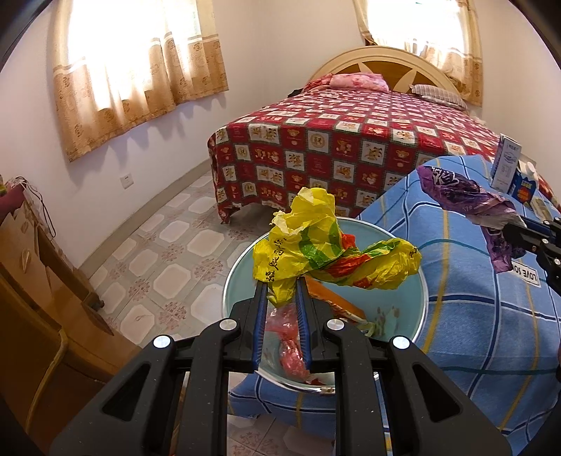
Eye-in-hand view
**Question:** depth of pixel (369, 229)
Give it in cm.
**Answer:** Looks like 27.1 cm.

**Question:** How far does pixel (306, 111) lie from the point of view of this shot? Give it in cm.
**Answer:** The depth is 86.4 cm.

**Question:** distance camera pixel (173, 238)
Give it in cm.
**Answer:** Pixel (173, 238) sits about 123.9 cm away.

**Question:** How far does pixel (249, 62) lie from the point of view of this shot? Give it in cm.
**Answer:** 192.4 cm.

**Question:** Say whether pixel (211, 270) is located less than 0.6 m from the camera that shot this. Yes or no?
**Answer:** no

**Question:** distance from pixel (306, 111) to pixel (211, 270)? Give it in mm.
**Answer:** Roughly 879 mm in a straight line.

